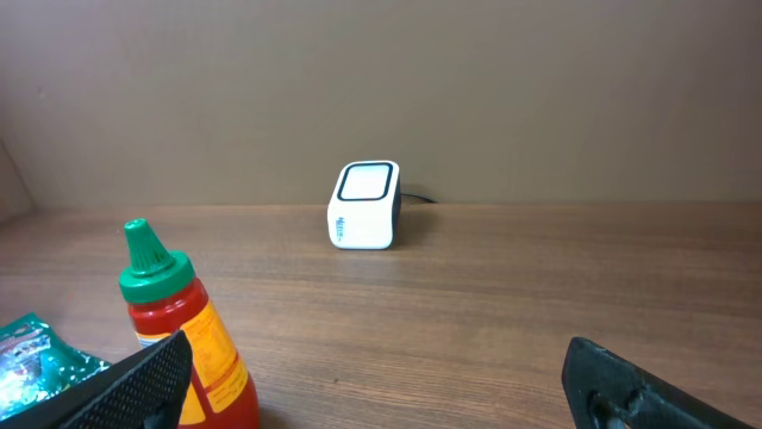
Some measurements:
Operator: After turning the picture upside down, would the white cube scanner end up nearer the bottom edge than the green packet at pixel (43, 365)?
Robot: yes
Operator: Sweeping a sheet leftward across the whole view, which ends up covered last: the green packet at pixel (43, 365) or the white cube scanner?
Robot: the green packet
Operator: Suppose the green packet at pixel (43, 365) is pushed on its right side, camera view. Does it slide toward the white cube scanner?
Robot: no
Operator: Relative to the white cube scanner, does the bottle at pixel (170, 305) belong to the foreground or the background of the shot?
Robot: the foreground
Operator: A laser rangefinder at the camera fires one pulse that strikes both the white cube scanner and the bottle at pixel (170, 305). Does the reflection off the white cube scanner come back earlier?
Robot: no
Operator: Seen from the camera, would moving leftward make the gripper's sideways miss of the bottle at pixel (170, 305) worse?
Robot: no
